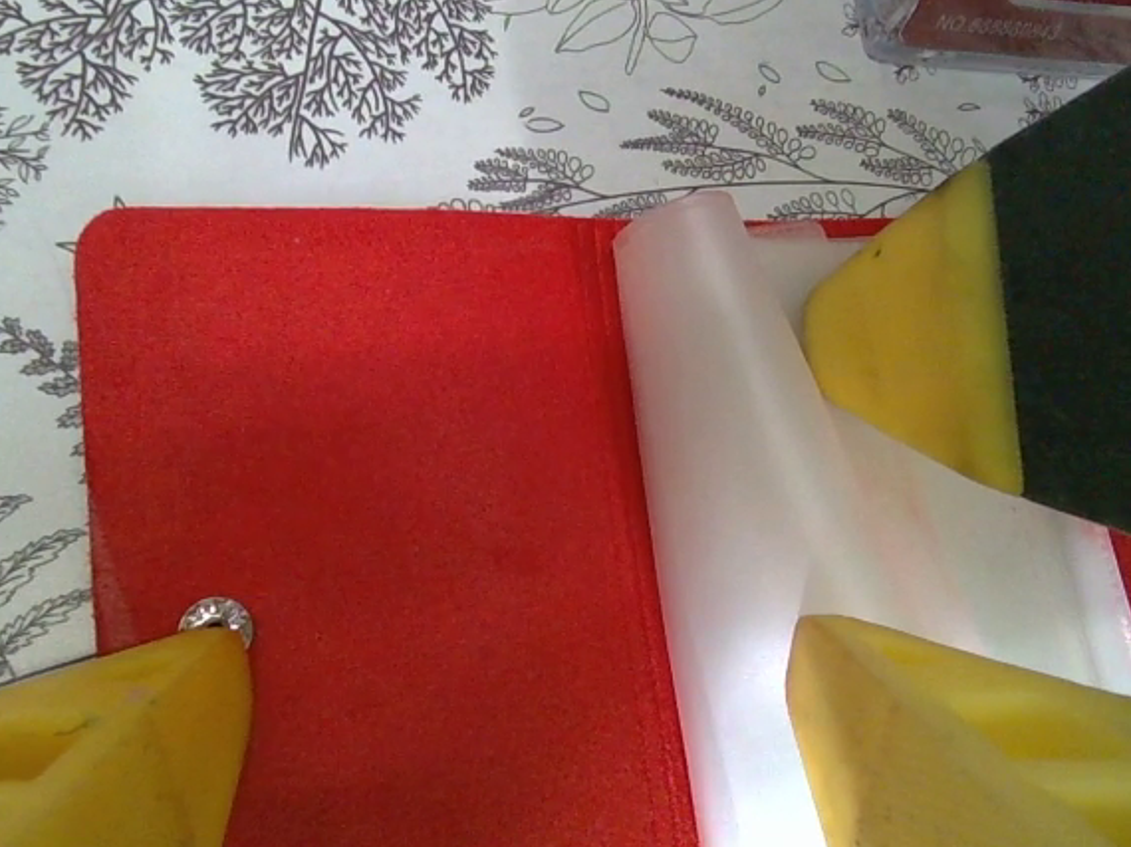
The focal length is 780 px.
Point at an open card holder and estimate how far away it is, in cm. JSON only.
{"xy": [379, 498], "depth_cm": 10.3}
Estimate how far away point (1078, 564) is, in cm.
12.1
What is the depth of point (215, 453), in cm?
9.9
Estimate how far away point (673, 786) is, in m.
0.10
